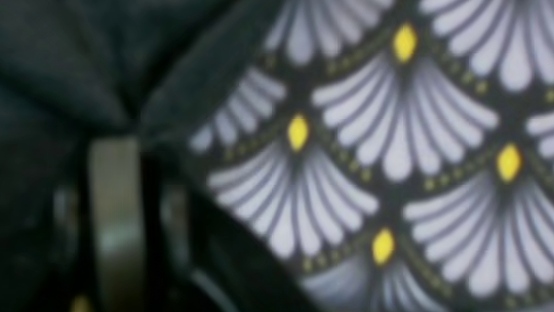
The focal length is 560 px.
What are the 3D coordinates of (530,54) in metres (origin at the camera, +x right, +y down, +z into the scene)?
(0.045, -0.018, 0.121)

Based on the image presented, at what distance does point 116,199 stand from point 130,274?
0.01 m

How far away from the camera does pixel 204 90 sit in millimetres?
109

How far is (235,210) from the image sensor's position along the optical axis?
0.381 feet

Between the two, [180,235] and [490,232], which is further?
[490,232]

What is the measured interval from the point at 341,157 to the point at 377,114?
0.01 metres

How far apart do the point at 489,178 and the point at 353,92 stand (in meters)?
0.03

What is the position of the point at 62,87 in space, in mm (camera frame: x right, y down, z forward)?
(-41, -13, 104)

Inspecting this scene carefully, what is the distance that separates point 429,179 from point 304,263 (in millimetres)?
29

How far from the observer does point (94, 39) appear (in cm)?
10.6

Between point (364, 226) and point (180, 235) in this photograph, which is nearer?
point (180, 235)

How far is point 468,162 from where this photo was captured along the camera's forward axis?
11.9 cm

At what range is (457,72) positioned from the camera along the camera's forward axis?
0.394 ft

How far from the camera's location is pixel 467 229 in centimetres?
11.9

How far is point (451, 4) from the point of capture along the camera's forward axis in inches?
4.72

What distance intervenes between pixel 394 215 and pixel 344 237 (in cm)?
1.0

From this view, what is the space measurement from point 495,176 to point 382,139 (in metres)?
0.02

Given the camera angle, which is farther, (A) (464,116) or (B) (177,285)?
(A) (464,116)

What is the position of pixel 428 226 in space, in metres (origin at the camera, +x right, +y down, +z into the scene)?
(0.028, 0.014, 0.118)

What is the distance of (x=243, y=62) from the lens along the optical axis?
0.371 ft

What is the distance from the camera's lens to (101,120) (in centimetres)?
10.5
